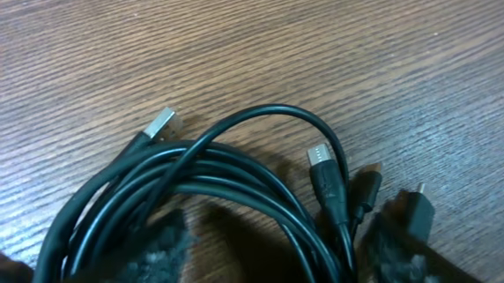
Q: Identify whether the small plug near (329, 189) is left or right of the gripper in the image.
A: right
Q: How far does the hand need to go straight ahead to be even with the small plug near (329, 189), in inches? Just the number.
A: 0.3
